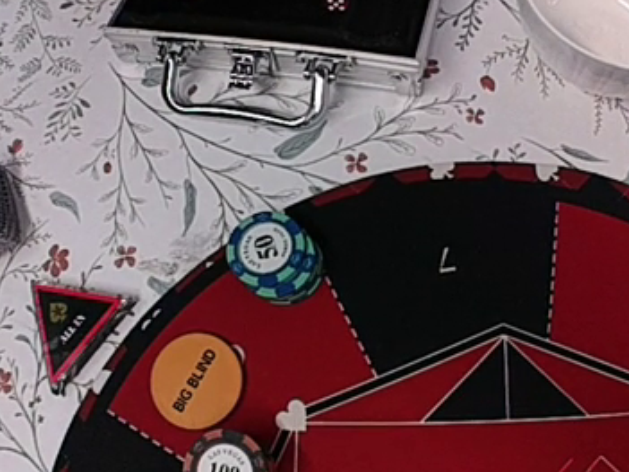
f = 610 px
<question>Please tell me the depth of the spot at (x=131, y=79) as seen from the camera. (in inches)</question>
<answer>Approx. 15.2 inches</answer>
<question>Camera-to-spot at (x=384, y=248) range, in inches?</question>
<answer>Approx. 12.4 inches</answer>
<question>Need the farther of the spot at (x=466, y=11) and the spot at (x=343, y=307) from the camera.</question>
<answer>The spot at (x=466, y=11)</answer>
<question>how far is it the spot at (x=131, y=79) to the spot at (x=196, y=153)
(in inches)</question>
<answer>Approx. 3.2 inches</answer>
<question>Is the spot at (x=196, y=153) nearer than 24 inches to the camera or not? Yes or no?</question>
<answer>Yes</answer>
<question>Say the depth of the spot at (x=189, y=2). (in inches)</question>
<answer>Approx. 14.9 inches</answer>
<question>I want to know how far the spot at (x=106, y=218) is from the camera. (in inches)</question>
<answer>Approx. 13.6 inches</answer>
